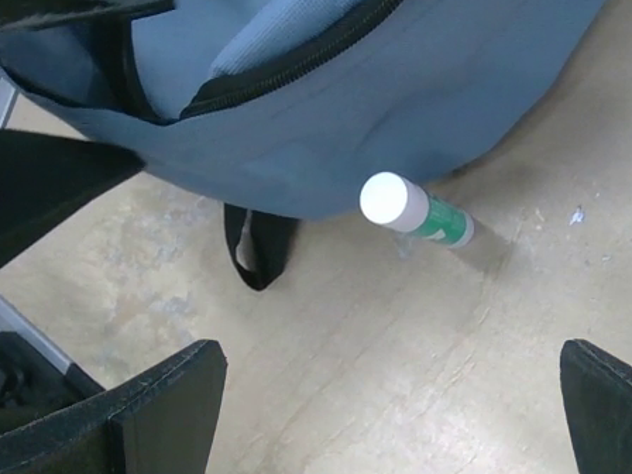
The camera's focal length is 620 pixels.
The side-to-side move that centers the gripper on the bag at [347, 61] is 1.5 centimetres to the left.
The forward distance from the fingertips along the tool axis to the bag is 10.6 centimetres.
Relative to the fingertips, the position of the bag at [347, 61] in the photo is higher.
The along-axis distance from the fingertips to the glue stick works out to 8.3 centimetres.
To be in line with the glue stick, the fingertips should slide 0.3 centimetres to the right.
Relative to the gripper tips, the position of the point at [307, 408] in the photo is lower.
